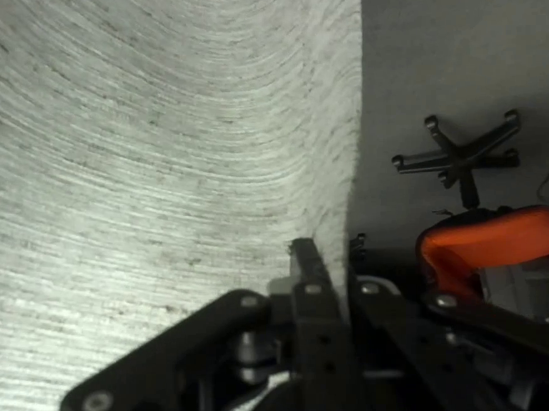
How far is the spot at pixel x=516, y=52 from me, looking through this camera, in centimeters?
Approximately 201.8 cm.
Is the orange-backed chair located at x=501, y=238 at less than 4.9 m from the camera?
Yes.
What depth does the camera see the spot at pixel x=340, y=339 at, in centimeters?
Approximately 10.0 cm.
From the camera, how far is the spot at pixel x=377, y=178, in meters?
Approximately 2.952 m.
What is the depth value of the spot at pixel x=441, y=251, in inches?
Approximately 93.3 in.
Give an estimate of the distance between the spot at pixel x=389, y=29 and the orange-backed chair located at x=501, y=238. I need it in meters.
Approximately 1.106 m.
